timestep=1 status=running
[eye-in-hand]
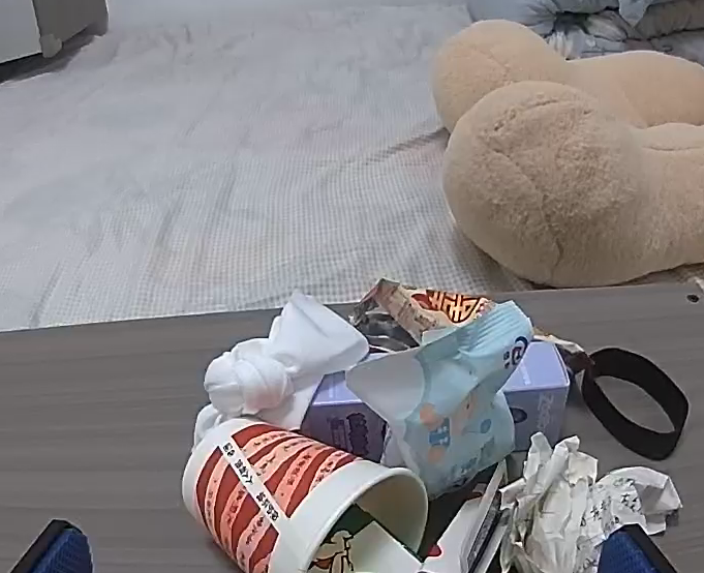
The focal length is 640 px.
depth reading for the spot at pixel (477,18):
1350 millimeters
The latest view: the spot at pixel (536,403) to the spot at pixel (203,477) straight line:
149 millimeters
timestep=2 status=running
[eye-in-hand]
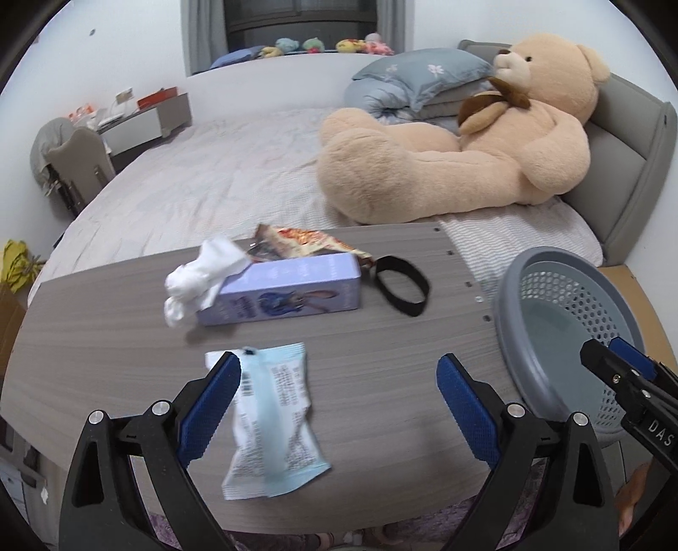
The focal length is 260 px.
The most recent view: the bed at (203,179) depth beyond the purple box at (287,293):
462 millimeters
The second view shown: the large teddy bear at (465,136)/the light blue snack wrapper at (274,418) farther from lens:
the large teddy bear
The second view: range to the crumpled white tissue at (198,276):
181 millimeters
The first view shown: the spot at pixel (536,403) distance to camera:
275 millimeters
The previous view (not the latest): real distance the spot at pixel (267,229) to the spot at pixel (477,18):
952 millimeters
